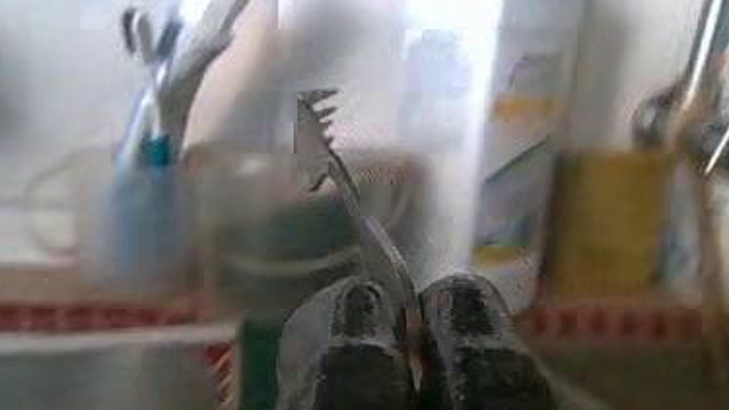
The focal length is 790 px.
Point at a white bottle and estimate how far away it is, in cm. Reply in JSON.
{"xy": [494, 14], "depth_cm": 37.3}
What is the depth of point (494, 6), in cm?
37.3
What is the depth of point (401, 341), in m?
0.082
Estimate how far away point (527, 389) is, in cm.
7.1
